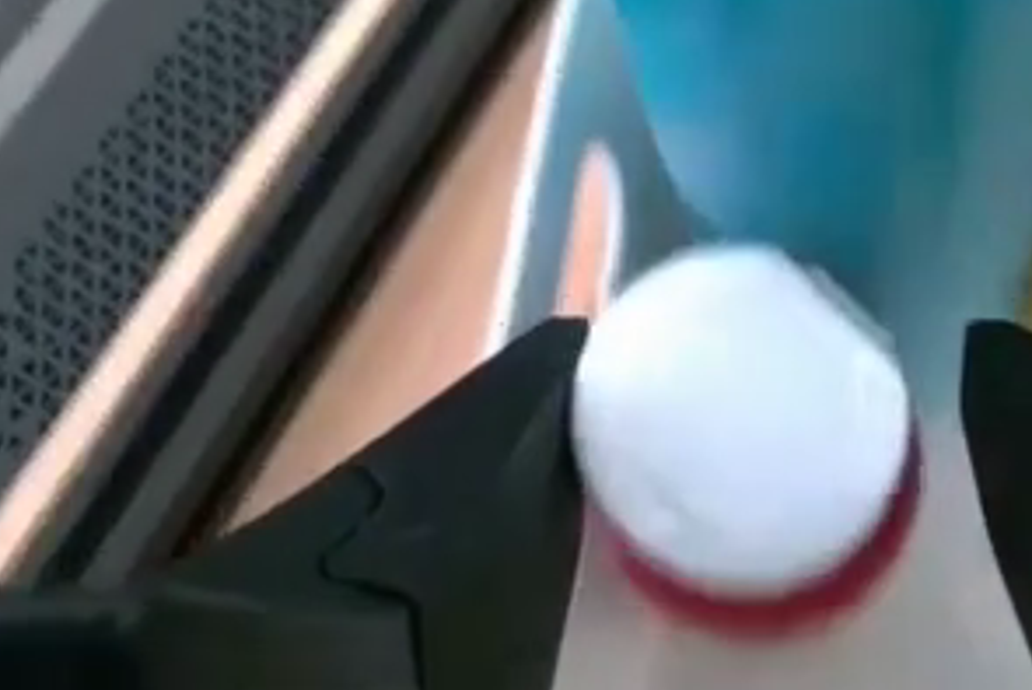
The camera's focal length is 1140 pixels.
Find the true width of the white cap near [736, 397]. Report lengths in inches. A rough figure will do.
Answer: 1
Tell me the distance from the viewpoint to the white cap near [736, 397]. Report lengths in inches. A rough figure will do.
Answer: 4
